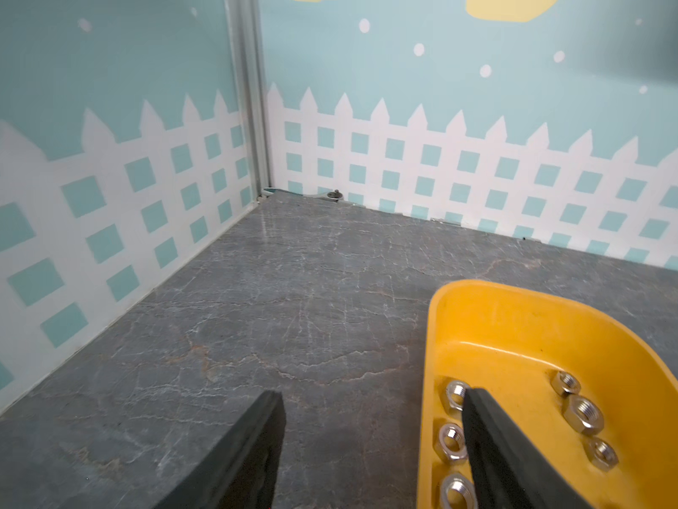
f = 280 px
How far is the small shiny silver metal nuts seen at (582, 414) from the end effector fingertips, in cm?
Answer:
The fingertips are 21.7 cm from the small shiny silver metal nuts seen at (582, 414).
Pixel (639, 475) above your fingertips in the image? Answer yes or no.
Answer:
No.
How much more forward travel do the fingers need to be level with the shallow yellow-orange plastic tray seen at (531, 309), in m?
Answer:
Something like 0.139 m.
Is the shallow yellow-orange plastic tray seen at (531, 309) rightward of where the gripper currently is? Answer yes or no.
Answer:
yes
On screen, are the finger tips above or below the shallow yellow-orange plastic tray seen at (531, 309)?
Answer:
In the shot, the finger tips are below the shallow yellow-orange plastic tray seen at (531, 309).
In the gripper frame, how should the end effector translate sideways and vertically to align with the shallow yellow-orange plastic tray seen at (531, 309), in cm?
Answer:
In the gripper's frame, pointing the fingers straight at the shallow yellow-orange plastic tray seen at (531, 309) calls for a shift of 14.4 cm to the right and 7.2 cm down.
